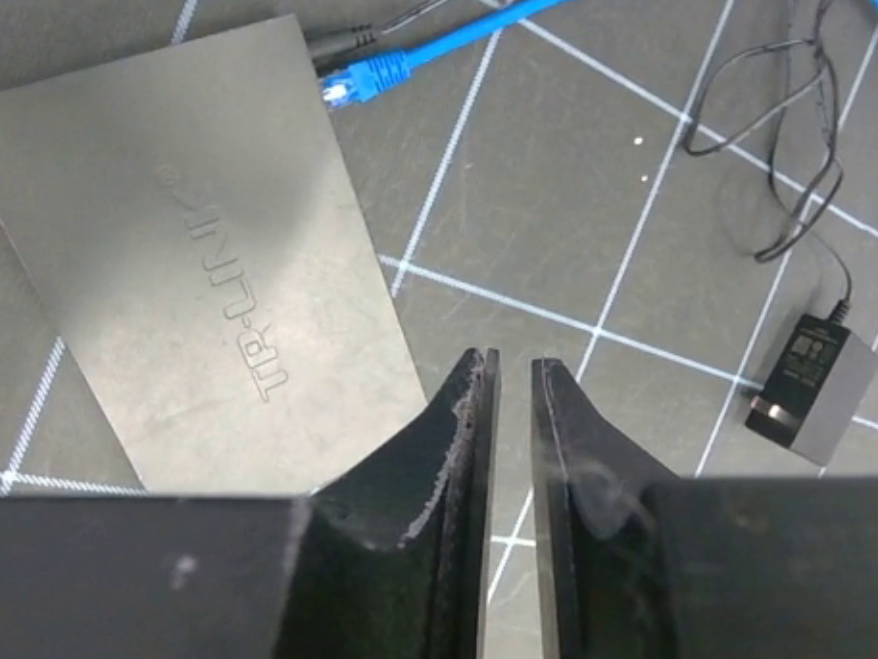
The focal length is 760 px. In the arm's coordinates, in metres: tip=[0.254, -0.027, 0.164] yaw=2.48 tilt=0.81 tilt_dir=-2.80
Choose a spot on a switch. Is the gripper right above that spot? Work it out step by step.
Switch: at (183, 231)
Spot straight below the gripper: (328, 253)
Offset right in the image ~ -0.045 m
Offset up in the image ~ 0.012 m
Image right, in the arm's axes = (cos(yaw), sin(yaw)) = (cos(2.48), sin(2.48)) = (-0.789, 0.614)
Image up, in the arm's axes = (-sin(yaw), cos(yaw)) = (-0.614, -0.789)
Move = offset right * image right + offset up * image up = -0.045 * (-0.789, 0.614) + 0.012 * (-0.614, -0.789) = (0.028, -0.037) m
Target = tip + move = (0.254, -0.027) + (0.028, -0.037) = (0.282, -0.064) m
Length of the move = sqrt(0.028**2 + (-0.037)**2) = 0.046 m
Lined up (within 0.02 m)? 0.046 >= 0.02, so no
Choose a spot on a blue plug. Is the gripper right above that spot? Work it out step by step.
Blue plug: at (364, 75)
Spot straight below the gripper: (328, 253)
Offset right in the image ~ 0.018 m
Offset up in the image ~ 0.061 m
Image right, in the arm's axes = (cos(yaw), sin(yaw)) = (cos(2.48), sin(2.48)) = (-0.789, 0.614)
Image up, in the arm's axes = (-sin(yaw), cos(yaw)) = (-0.614, -0.789)
Move = offset right * image right + offset up * image up = 0.018 * (-0.789, 0.614) + 0.061 * (-0.614, -0.789) = (-0.052, -0.037) m
Target = tip + move = (0.254, -0.027) + (-0.052, -0.037) = (0.202, -0.064) m
Length of the move = sqrt((-0.052)**2 + (-0.037)**2) = 0.064 m
Lined up (within 0.02 m)? 0.064 >= 0.02, so no
